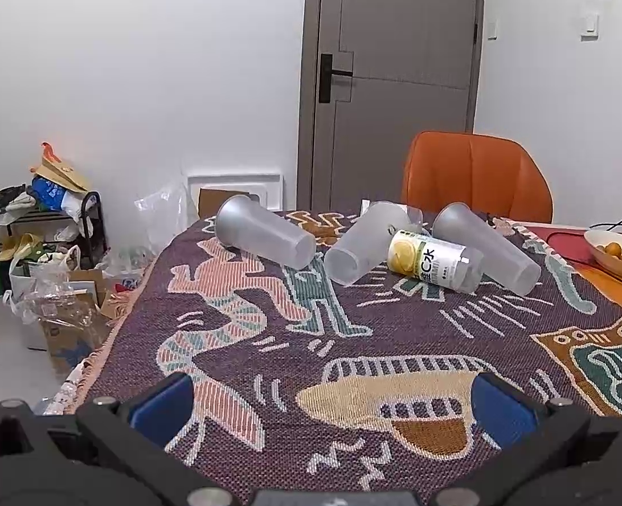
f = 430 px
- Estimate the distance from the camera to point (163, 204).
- 182.5 centimetres.
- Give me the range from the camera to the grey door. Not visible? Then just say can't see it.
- 183.7 centimetres.
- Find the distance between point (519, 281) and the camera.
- 53.9 centimetres.
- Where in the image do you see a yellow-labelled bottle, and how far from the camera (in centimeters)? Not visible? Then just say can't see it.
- (434, 260), 55.2 centimetres
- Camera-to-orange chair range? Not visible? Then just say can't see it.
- 114.5 centimetres.
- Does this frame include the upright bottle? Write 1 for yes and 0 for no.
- 0
